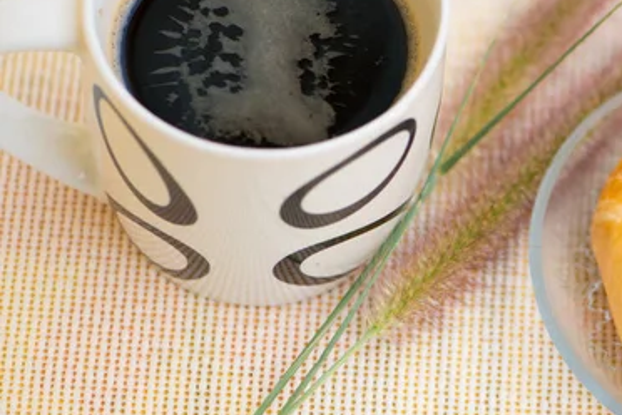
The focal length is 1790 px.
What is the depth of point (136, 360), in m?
0.449
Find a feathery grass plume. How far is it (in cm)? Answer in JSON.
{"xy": [530, 156], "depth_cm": 47.2}
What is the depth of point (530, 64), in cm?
47.8
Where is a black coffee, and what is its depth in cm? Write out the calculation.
Position in the image: (265, 42)
Endpoints: (121, 42), (408, 42)
Size in the image = 408 - 121 = 287 px
Physical size ≈ 6.5 cm
Depth = focal length * physical size / size in the image = 1790 * 6.5 / 287 = 40.5 cm
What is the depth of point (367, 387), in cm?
45.1
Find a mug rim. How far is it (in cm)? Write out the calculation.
Position in the image: (248, 149)
Endpoints: (81, 12), (445, 32)
Size in the image = sqrt((445 - 81)^2 + (32 - 12)^2) = 365 px
Physical size ≈ 7.6 cm
Depth = focal length * physical size / size in the image = 1790 * 7.6 / 365 = 37.3 cm
